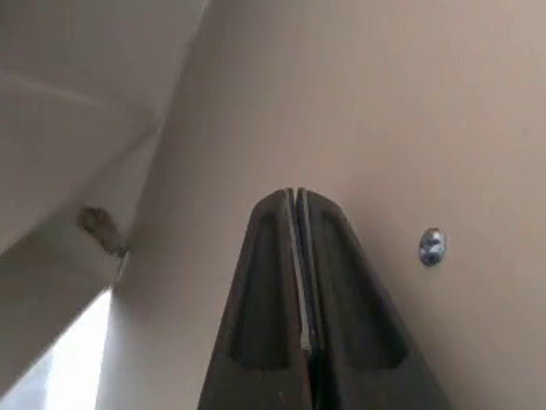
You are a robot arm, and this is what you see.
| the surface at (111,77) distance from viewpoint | 19.2 inches |
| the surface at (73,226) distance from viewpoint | 23.6 inches |
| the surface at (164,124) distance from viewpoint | 19.2 inches |
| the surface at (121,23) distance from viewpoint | 17.9 inches |
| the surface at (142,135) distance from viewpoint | 19.0 inches |
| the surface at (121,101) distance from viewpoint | 19.4 inches |
